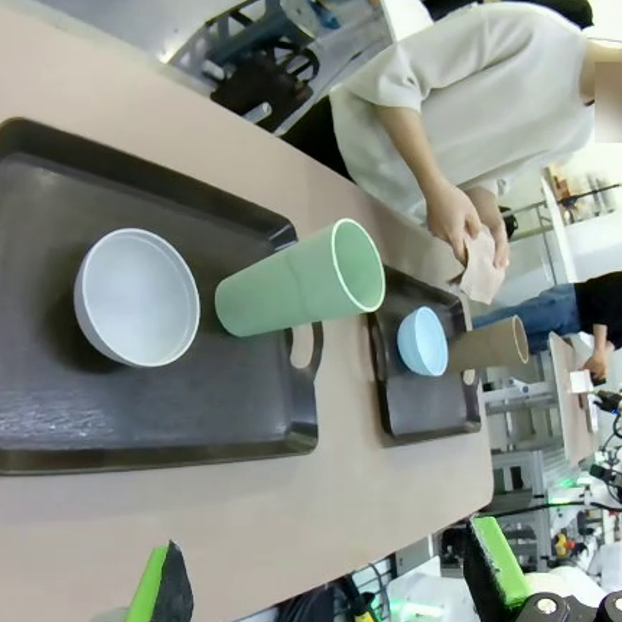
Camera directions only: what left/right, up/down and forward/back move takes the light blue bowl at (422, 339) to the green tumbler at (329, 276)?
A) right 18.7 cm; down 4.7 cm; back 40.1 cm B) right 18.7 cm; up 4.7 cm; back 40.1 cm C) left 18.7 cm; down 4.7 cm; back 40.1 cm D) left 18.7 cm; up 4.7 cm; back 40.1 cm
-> D
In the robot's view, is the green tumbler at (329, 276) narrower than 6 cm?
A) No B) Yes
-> A
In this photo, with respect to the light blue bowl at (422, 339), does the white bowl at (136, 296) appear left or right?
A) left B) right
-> A
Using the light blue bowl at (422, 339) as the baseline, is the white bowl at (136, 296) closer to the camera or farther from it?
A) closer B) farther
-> A
